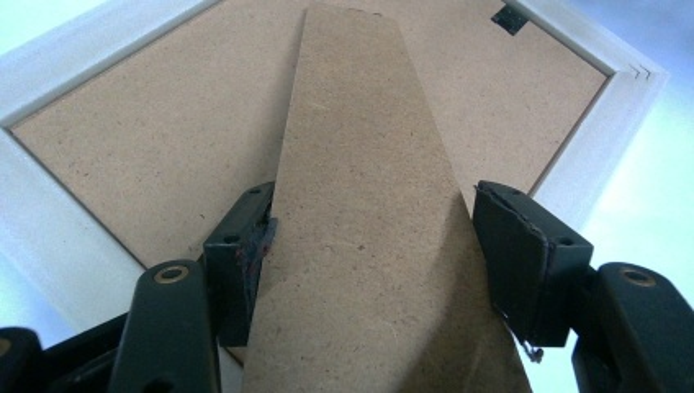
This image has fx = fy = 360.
**So how far is pixel [521, 115] from pixel [334, 203] (centimeters)? Round it. Digits only.**
14

**nearer the camera? pixel [544, 40] or pixel [442, 369]**
pixel [442, 369]

**The brown fibreboard easel stand at [369, 246]: less than 10 cm from camera? (yes/no)**
yes

